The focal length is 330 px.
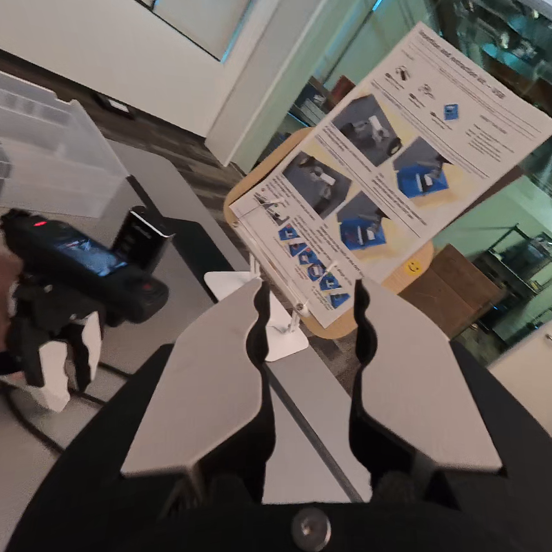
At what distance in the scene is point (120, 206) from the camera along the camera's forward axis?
68.8 cm

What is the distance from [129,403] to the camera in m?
0.078

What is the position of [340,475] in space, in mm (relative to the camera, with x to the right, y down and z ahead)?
(105, 317, 488)

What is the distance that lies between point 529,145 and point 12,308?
617 mm

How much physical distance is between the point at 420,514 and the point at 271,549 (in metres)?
0.023

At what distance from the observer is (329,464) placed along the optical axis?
49.1 cm

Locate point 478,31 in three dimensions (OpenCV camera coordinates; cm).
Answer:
(229.8, -271.4, 363.6)

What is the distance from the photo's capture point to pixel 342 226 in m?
0.532

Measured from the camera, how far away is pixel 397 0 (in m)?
3.958

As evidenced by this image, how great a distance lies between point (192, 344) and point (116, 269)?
0.731 ft

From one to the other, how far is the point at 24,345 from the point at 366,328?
0.973 feet

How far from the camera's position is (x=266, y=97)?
331.8 cm

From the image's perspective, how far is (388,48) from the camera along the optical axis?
14.380 feet

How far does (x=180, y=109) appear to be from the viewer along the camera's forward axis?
3409mm

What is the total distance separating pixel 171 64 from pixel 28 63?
0.991 metres

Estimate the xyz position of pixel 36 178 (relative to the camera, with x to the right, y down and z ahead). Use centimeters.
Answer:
(-32.2, -13.0, 51.3)

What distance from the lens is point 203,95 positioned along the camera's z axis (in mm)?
3435
